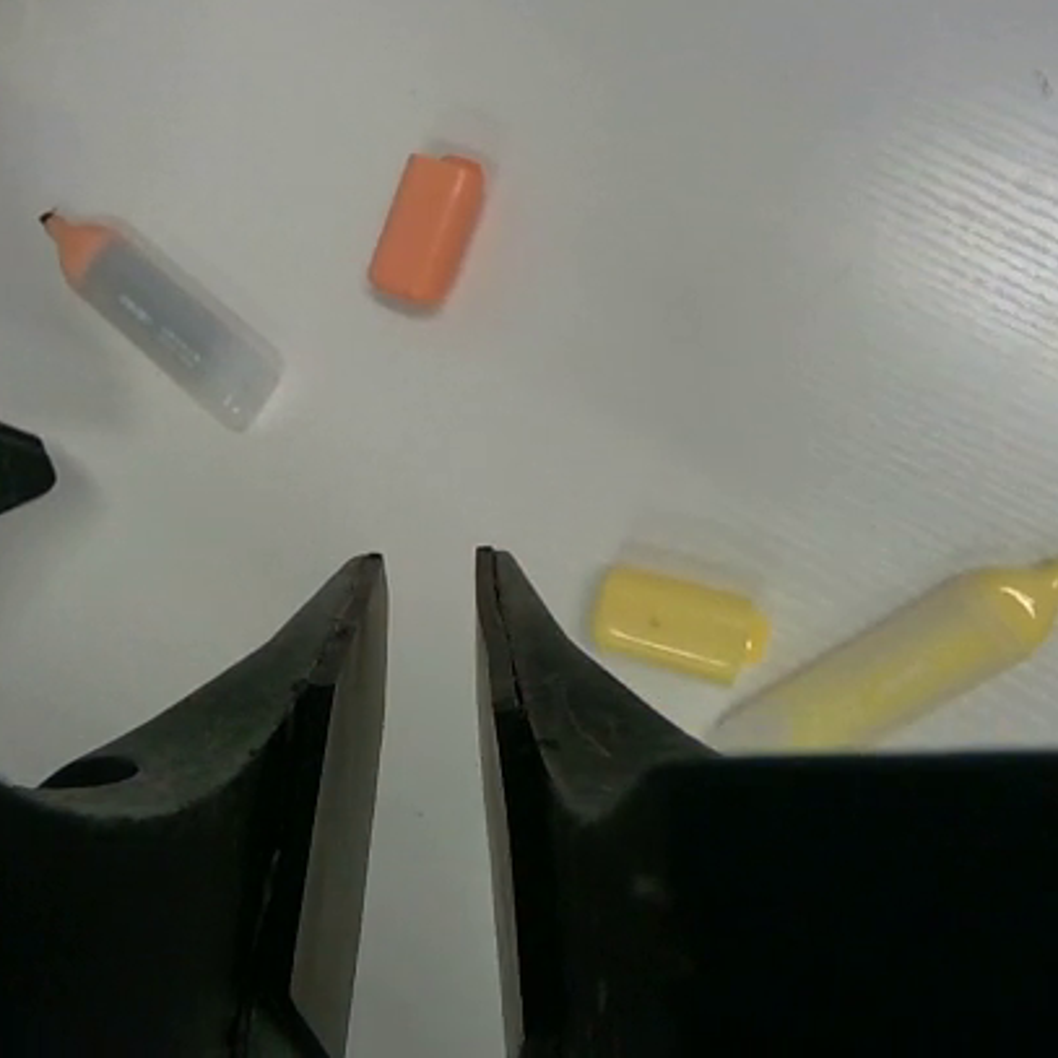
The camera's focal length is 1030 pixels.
Prompt: If the photo were mistakenly rotated 180 degrees and then flipped top-to-bottom, which side of centre would the yellow highlighter at 989,617 be on, left or right?
Response: left

Prompt: From the camera's view, which side of the orange cap at 435,214 should you push, left or right, to slide it away from the yellow highlighter at 989,617?
Response: right

